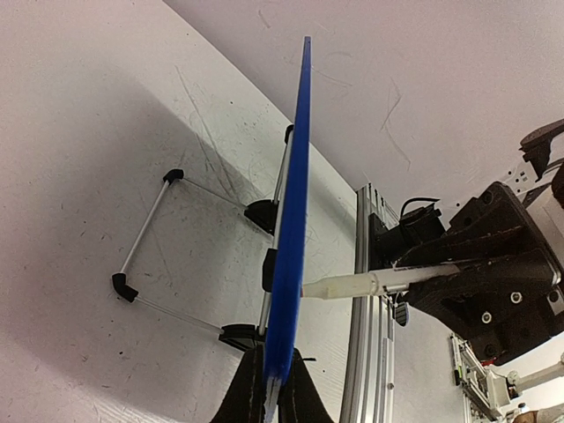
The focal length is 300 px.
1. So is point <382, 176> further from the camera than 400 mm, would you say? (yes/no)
Yes
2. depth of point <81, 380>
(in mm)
The z-distance from the camera to point <81, 380> is 153 mm.
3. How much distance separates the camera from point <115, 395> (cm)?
From the viewpoint of this photo, point <115, 395> is 16.4 cm away.
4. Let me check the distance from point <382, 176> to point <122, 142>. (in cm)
The 3D distance between point <382, 176> and point <122, 142> comes to 57.5 cm.
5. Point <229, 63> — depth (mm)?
From the viewpoint of this photo, point <229, 63> is 571 mm away.
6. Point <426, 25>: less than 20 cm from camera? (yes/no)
No
